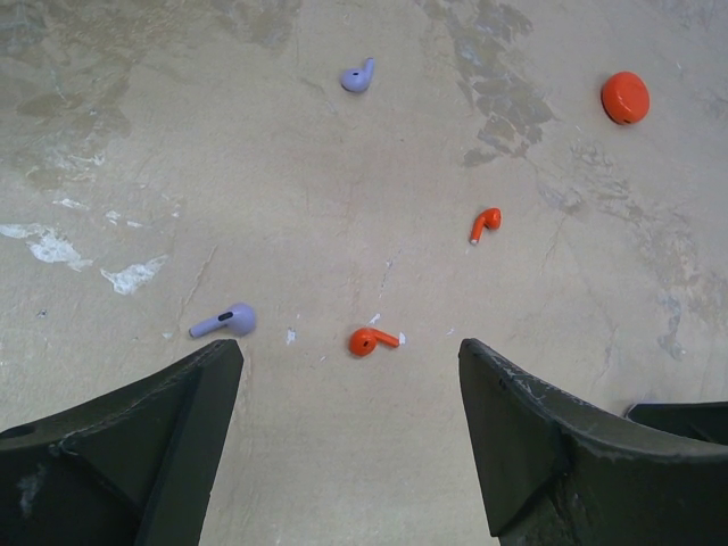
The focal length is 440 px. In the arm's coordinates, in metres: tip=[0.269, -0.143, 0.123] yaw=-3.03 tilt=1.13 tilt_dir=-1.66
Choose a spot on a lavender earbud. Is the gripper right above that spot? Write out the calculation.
Lavender earbud: pixel (239, 317)
Where the gripper would land: (274, 368)
Offset right in the picture ≈ -0.022 m
Offset up in the picture ≈ 0.025 m
Picture right, in the arm's axes = (cos(yaw), sin(yaw)) = (cos(-3.03), sin(-3.03)) = (-0.994, -0.111)
Picture up, in the arm's axes = (-sin(yaw), cos(yaw)) = (0.111, -0.994)
Move = offset right × picture right + offset up × picture up = -0.022 × (-0.994, -0.111) + 0.025 × (0.111, -0.994) = (0.025, -0.022) m
Goal = tip + move = (0.269, -0.143) + (0.025, -0.022) = (0.294, -0.165) m
Distance to move = √(0.025² + (-0.022)²) = 0.033 m
Lined up (within 0.02 m)? 0.033 ≥ 0.02, so no
